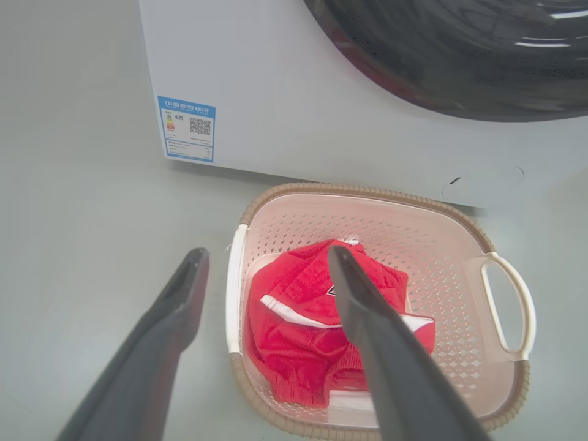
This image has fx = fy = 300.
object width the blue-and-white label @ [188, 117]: 2.7 inches.
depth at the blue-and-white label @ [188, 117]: 14.6 inches.
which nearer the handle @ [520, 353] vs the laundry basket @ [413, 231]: The handle.
